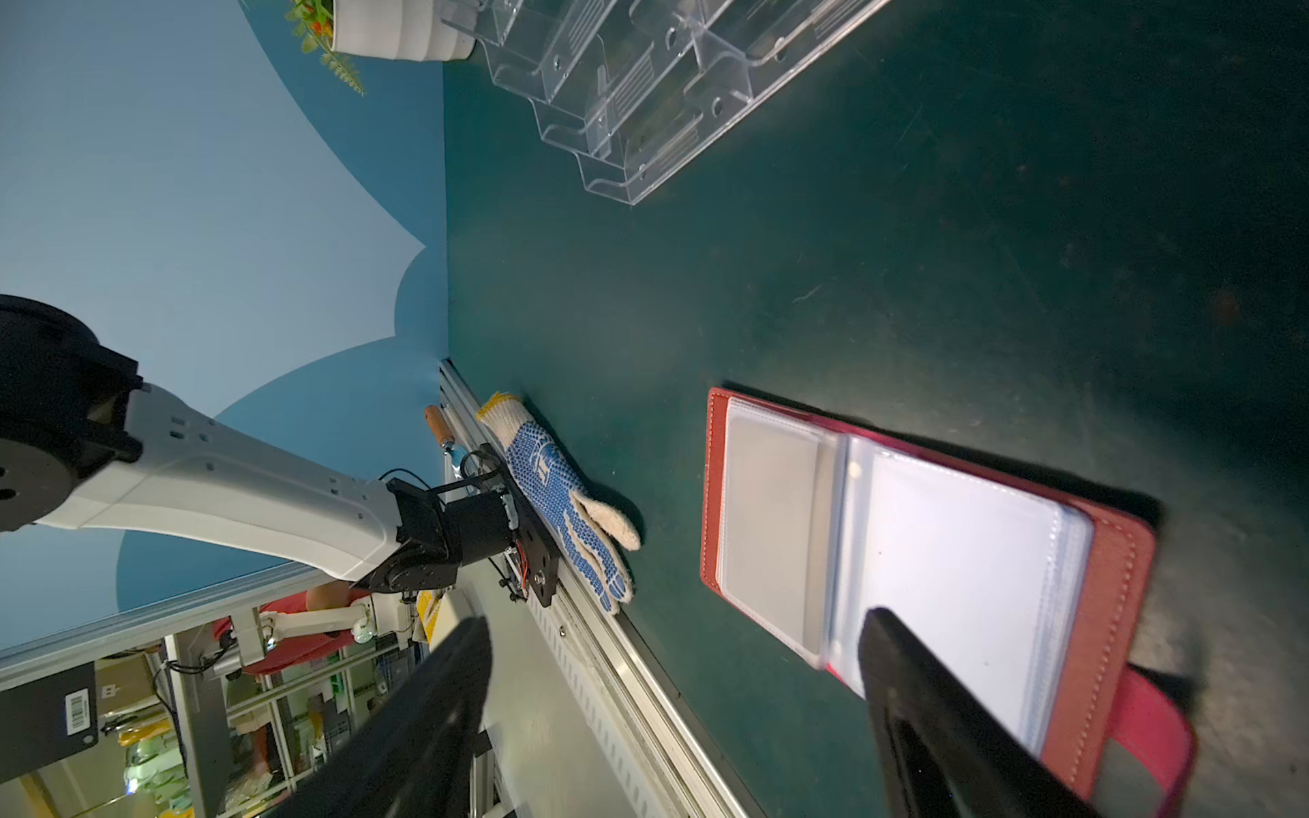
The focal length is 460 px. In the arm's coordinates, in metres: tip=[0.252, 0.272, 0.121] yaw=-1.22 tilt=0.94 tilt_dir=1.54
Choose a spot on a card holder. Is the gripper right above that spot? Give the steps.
Card holder: pixel (1116, 567)
Where the gripper would land: (908, 519)
Error right in the picture ≈ 0.049 m
Error up in the picture ≈ 0.004 m
Picture right, in the arm's axes = (cos(yaw), sin(yaw)) = (cos(-1.22), sin(-1.22)) = (0.344, -0.939)
Picture up, in the arm's axes = (-sin(yaw), cos(yaw)) = (0.939, 0.344)
Move = error right × picture right + error up × picture up = 0.049 × (0.344, -0.939) + 0.004 × (0.939, 0.344) = (0.021, -0.045) m
New position = tip + move = (0.252, 0.272) + (0.021, -0.045) = (0.273, 0.227) m
Length of the move = √(0.021² + (-0.045)²) = 0.050 m
Lined up (within 0.02 m)? 0.050 ≥ 0.02, so no
